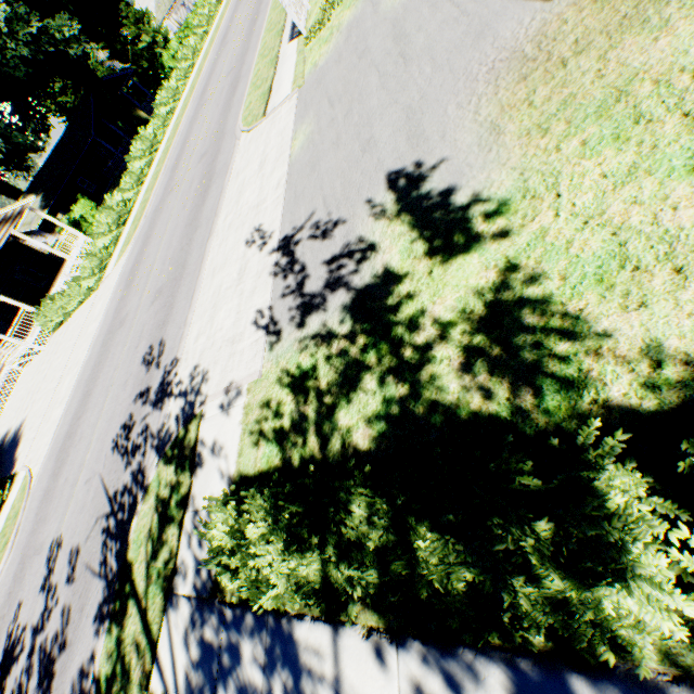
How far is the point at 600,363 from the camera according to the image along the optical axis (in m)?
3.09

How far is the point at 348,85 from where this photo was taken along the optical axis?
8.87 meters

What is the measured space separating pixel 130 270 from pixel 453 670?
18.7m

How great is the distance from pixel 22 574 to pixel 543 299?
1505 cm

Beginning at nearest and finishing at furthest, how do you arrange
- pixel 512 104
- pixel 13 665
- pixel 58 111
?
pixel 512 104 → pixel 13 665 → pixel 58 111

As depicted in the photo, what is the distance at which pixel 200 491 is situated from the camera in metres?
5.98

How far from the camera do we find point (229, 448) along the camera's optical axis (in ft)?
19.5

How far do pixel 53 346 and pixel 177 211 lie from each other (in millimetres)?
14669

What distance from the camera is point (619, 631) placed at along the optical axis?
6.84 feet

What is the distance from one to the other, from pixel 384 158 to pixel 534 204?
3.38 meters

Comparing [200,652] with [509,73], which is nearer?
[200,652]

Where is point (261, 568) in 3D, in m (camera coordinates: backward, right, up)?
(-3.93, -0.96, -2.51)

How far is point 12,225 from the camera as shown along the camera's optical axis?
24266 millimetres

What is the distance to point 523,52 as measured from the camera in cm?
526

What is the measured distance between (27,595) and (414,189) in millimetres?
13763

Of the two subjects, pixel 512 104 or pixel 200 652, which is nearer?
pixel 200 652

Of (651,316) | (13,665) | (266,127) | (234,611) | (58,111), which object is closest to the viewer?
(651,316)

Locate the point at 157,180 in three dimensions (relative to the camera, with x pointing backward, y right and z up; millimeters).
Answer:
(-20906, -11400, 10028)

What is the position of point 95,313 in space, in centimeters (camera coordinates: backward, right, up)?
(-1742, -1260, 166)

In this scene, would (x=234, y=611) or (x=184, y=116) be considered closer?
(x=234, y=611)

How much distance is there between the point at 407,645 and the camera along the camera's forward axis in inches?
122

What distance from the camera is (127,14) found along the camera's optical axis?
139ft

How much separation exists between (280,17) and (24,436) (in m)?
24.0
